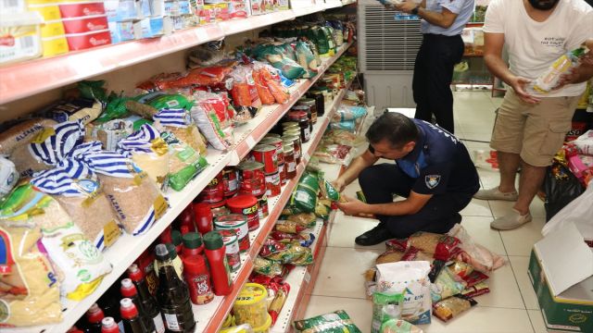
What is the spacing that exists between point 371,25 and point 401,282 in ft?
10.8

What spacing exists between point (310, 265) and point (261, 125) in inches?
40.0

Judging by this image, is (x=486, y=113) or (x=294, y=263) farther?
(x=486, y=113)

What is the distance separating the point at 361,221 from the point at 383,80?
213 cm

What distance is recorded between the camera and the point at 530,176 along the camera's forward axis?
3.23 m

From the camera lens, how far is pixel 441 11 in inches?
149

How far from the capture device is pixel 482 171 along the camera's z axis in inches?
168

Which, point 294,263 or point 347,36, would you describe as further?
point 347,36

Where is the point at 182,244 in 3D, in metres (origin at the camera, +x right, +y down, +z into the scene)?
(-0.39, 0.27, 1.55)

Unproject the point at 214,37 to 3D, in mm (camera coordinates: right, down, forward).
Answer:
(-276, -435, 1532)

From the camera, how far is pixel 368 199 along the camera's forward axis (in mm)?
3252

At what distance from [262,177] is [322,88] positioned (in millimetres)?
2118

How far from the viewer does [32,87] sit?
0.75 meters

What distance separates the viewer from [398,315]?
2242mm

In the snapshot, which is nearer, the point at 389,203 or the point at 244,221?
the point at 244,221

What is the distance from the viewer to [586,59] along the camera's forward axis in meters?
2.74

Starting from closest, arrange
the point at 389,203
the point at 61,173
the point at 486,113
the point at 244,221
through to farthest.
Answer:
the point at 61,173
the point at 244,221
the point at 389,203
the point at 486,113

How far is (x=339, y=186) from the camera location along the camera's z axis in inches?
119

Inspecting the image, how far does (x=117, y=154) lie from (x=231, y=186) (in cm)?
84

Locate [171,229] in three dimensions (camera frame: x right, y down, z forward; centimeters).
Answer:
(-45, 23, 165)

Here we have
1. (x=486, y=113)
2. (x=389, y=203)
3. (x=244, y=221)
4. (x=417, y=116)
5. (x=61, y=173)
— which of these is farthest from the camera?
(x=486, y=113)

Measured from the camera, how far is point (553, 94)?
2.99m

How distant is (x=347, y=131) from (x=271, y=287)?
267 centimetres
